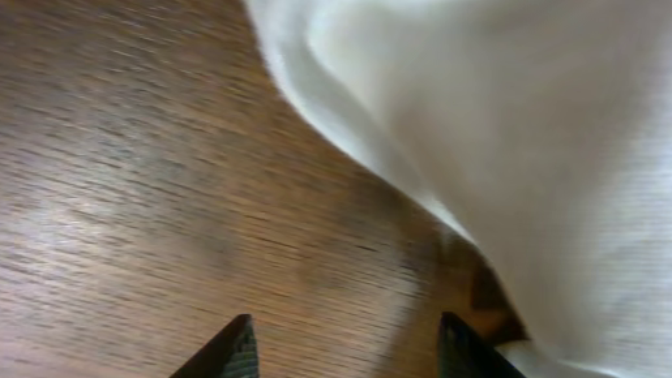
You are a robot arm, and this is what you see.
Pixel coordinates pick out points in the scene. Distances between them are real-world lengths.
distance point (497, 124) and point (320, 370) 0.084 meters
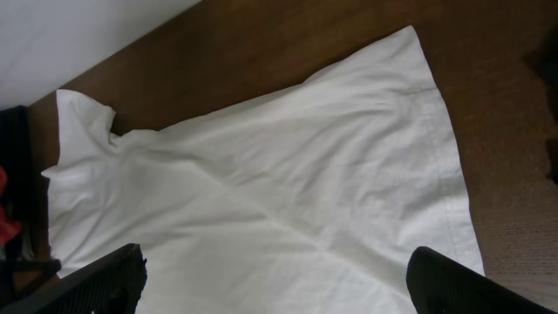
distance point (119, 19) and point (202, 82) 0.147 meters
